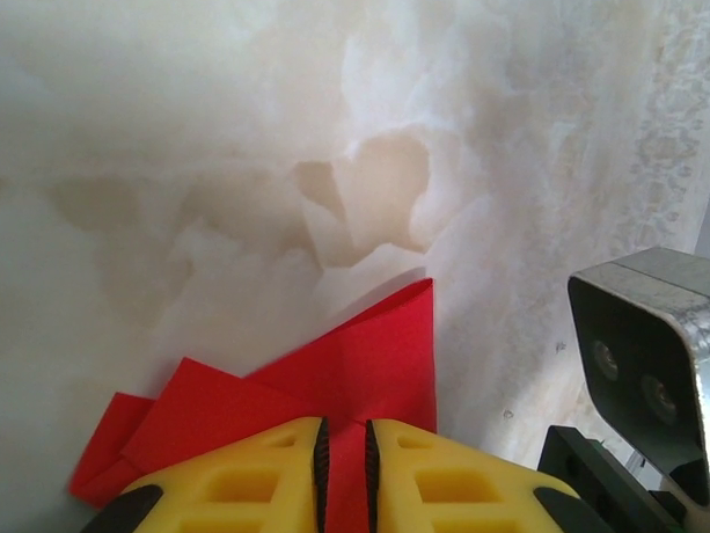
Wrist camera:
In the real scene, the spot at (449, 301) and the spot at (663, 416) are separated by 0.054 m, point to point.
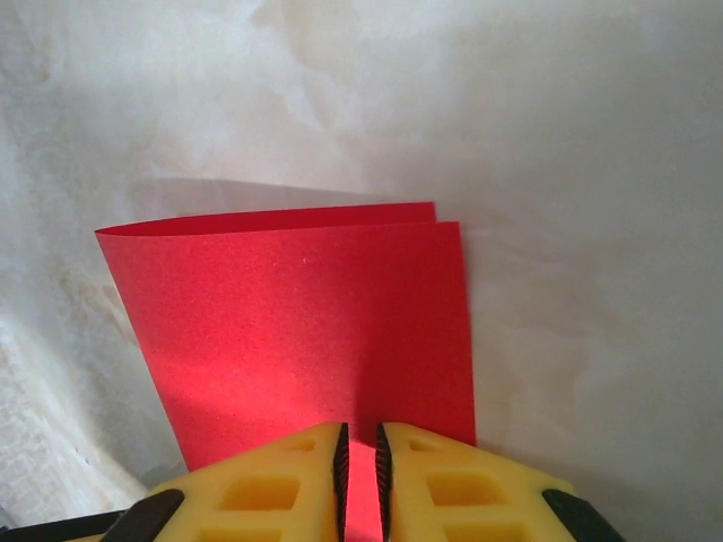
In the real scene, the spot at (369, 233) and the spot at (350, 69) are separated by 0.027 m, point to point.
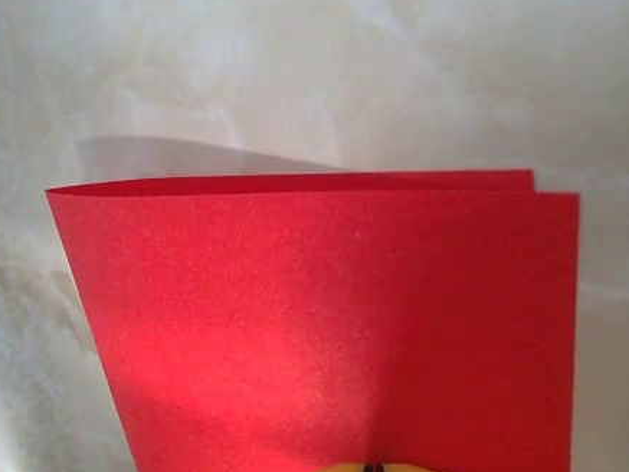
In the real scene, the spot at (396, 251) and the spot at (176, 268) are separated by 0.044 m, point to point.
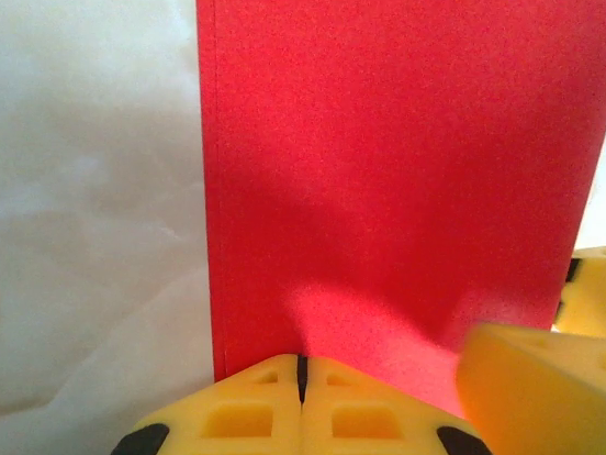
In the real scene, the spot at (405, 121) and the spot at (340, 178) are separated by 0.018 m, point to point.
